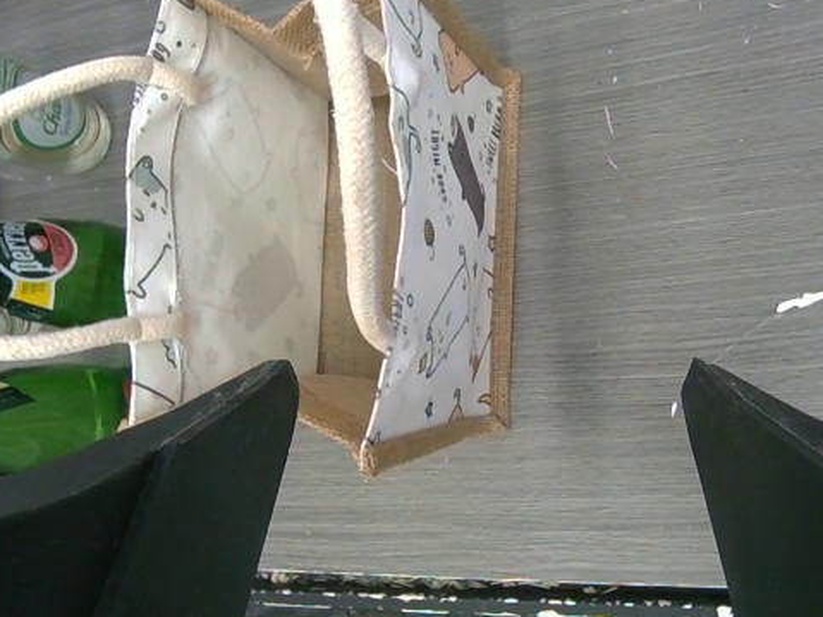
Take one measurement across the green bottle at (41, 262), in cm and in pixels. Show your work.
Actual size: about 5.5 cm
Edge pixels: (41, 220), (41, 320)
Size in the image = 320 - 220 = 100 px
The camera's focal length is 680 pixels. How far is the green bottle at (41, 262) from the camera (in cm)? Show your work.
Distance = focal length * actual size / size in the image = 680 * 5.5 / 100 = 37.4 cm
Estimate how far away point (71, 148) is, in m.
0.471
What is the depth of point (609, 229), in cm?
39.5
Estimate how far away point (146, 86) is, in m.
0.305
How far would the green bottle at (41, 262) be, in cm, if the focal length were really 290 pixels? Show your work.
Distance = focal length * actual size / size in the image = 290 * 5.5 / 100 = 15.9 cm
